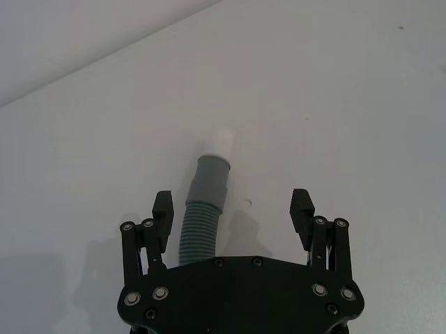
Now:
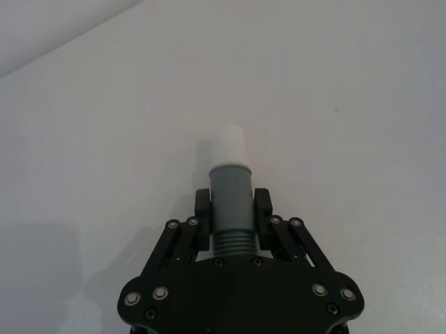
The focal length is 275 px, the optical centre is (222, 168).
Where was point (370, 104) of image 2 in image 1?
[332, 117]
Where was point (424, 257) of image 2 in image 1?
[368, 234]
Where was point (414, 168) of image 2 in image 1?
[364, 167]
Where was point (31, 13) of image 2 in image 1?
[67, 42]
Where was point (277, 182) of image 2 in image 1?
[254, 175]
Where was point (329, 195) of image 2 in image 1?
[295, 185]
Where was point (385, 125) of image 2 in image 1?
[344, 133]
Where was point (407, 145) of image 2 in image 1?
[360, 149]
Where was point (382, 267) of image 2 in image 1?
hidden
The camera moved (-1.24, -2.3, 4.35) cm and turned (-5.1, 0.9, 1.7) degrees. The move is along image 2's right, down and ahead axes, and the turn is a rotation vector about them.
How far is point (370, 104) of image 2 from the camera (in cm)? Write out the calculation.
In image 1: (332, 117)
Lens distortion: small
Corrected for the turn = (332, 117) rotated by (5.1, -0.9, -1.7) degrees = (327, 88)
Parallax in x = 327 - 370 = -43 px
Pixels from centre = 327 - 222 = 105 px
Depth = (focal length · move right - pixels from centre · move ahead) / parallax = (275 · (-1.24) - 105 · 4.35) / (-43) = (-341 - 456.75) / (-43) = -797.75 / (-43) = 18.6 cm
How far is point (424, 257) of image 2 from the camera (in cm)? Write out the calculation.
In image 1: (368, 234)
Lens distortion: small
Corrected for the turn = (368, 234) rotated by (5.1, -0.9, -1.7) degrees = (362, 204)
Parallax in x = 362 - 424 = -62 px
Pixels from centre = 362 - 222 = 140 px
Depth = (focal length · move right - pixels from centre · move ahead) / parallax = (275 · (-1.24) - 140 · 4.35) / (-62) = (-341 - 609) / (-62) = -950 / (-62) = 15.3 cm
